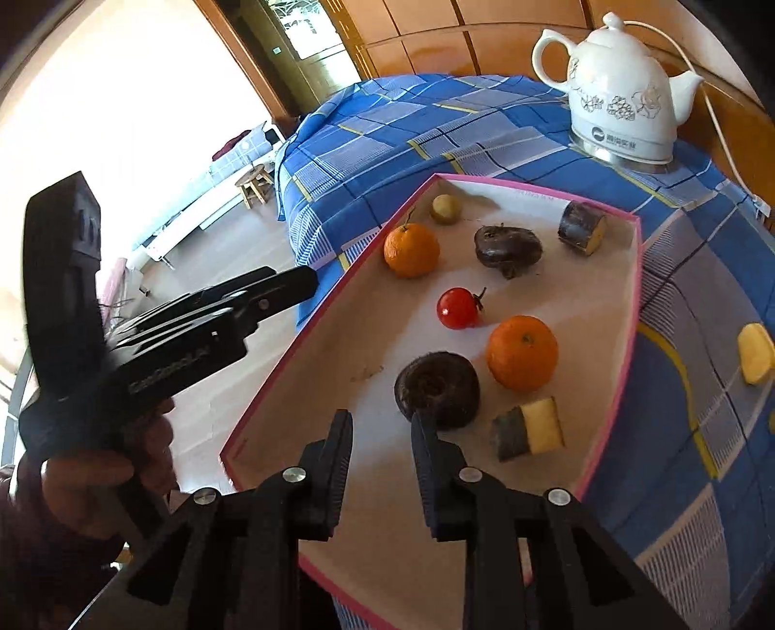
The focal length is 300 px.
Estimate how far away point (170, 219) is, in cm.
186.3
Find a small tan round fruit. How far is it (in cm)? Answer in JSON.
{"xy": [445, 211], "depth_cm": 22.8}
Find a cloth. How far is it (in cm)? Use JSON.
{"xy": [351, 182], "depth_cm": 33.2}
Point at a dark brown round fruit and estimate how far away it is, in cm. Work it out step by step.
Position in the image: (440, 381)
Edge pixels: (394, 390), (479, 390)
Size in the image = 479 − 394 = 85 px
Actual size ≈ 4.5 cm
Depth = focal length × actual size / size in the image = 300 × 4.5 / 85 = 15.9 cm
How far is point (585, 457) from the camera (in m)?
0.120
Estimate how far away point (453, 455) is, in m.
0.087
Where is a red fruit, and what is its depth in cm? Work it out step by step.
Position in the image: (458, 307)
Edge pixels: (436, 308), (482, 308)
Size in the image = 482 − 436 = 46 px
Actual size ≈ 2.8 cm
Depth = focal length × actual size / size in the image = 300 × 2.8 / 46 = 18.3 cm
